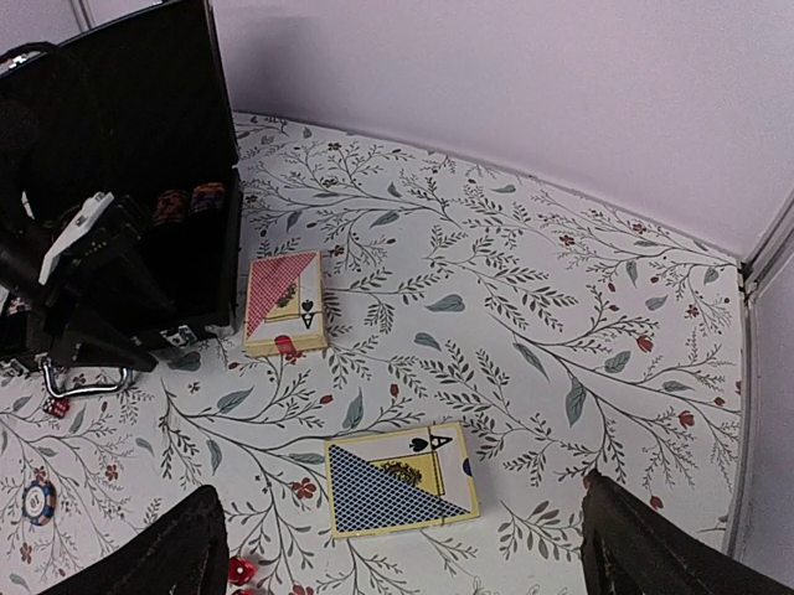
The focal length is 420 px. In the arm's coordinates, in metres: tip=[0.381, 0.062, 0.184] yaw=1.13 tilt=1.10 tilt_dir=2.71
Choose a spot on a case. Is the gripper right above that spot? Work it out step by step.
Case: pixel (158, 136)
Where the gripper would land: (411, 552)
Offset right in the picture: about -0.237 m
Offset up in the picture: about 0.327 m
Picture right, in the arm's axes = (cos(yaw), sin(yaw)) = (cos(1.13), sin(1.13)) = (0.427, 0.904)
Picture up, in the arm's axes = (-sin(yaw), cos(yaw)) = (-0.904, 0.427)
Move = offset right * picture right + offset up * picture up = -0.237 * (0.427, 0.904) + 0.327 * (-0.904, 0.427) = (-0.397, -0.075) m
Goal = tip + move = (0.381, 0.062) + (-0.397, -0.075) = (-0.016, -0.013) m
Distance to move = sqrt((-0.397)^2 + (-0.075)^2) = 0.404 m
Lined up (within 0.02 m)? 0.404 >= 0.02, so no
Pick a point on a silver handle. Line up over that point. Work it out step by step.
Silver handle: pixel (94, 389)
Where the gripper would land: (411, 552)
Offset right in the picture: about -0.275 m
Offset up in the picture: about 0.108 m
Picture right, in the arm's axes = (cos(yaw), sin(yaw)) = (cos(1.13), sin(1.13)) = (0.427, 0.904)
Picture up, in the arm's axes = (-sin(yaw), cos(yaw)) = (-0.904, 0.427)
Move = offset right * picture right + offset up * picture up = -0.275 * (0.427, 0.904) + 0.108 * (-0.904, 0.427) = (-0.215, -0.202) m
Goal = tip + move = (0.381, 0.062) + (-0.215, -0.202) = (0.166, -0.140) m
Distance to move = sqrt((-0.215)^2 + (-0.202)^2) = 0.295 m
Lined up before the move (within 0.02 m)? 0.295 >= 0.02, so no
